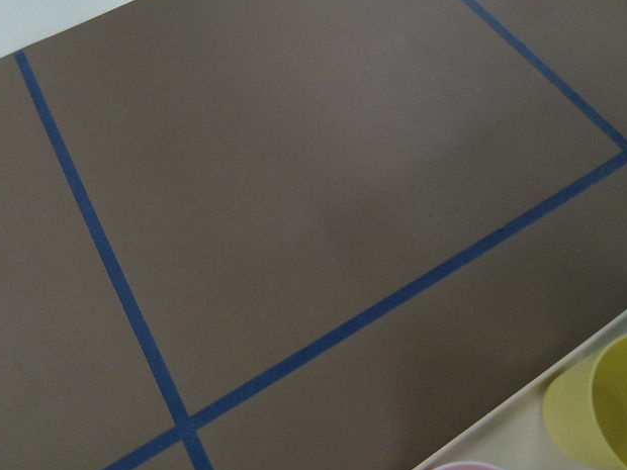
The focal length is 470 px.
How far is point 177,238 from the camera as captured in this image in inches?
14.36

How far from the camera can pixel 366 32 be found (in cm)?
44.4

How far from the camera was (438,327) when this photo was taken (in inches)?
12.88

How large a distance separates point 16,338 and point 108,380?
7.9cm

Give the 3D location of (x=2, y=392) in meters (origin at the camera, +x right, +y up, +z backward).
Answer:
(-0.214, -0.108, -0.322)

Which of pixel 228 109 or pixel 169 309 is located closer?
pixel 169 309

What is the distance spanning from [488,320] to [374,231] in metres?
0.103

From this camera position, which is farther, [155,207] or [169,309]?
[155,207]

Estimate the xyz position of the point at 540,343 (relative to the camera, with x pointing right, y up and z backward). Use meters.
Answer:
(0.155, -0.074, -0.320)

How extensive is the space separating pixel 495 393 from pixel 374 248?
0.128m

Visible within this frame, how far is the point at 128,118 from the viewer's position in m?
0.414

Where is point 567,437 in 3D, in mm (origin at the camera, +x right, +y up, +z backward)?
(146, -116, -268)

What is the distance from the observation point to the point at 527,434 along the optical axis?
0.296 meters

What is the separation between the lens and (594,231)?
0.351m

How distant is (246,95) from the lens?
419 mm

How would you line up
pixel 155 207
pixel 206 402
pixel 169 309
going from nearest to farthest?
pixel 206 402 < pixel 169 309 < pixel 155 207

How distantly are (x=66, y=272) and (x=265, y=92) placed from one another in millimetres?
221

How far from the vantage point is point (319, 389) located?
0.314m

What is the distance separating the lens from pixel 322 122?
0.403 m

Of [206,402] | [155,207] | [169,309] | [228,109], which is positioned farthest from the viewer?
[228,109]

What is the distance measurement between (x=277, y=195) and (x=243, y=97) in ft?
0.346

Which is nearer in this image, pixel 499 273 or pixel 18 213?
pixel 499 273

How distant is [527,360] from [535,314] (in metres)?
0.033
